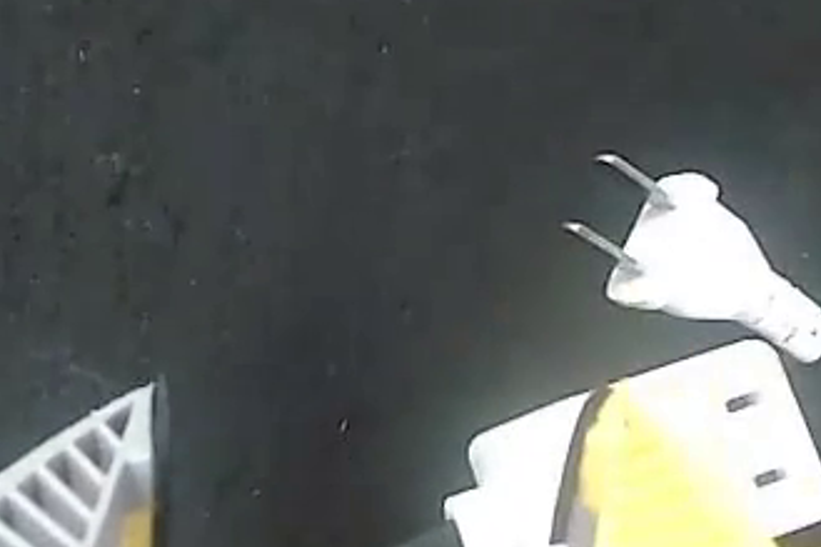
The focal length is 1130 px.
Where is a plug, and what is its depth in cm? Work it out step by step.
Pixel: (689, 263)
Opposite edges: (689, 318), (723, 206)
Span in the image = sqrt((723 - 689)^2 + (318 - 206)^2) = 117 px
Real span ≈ 2.0 cm
Distance = focal length * real span / span in the image = 1130 * 2.0 / 117 = 19.3 cm
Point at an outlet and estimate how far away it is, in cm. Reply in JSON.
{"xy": [734, 388], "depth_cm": 16.3}
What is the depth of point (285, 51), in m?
0.196
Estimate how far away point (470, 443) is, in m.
0.182
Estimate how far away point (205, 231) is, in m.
0.186
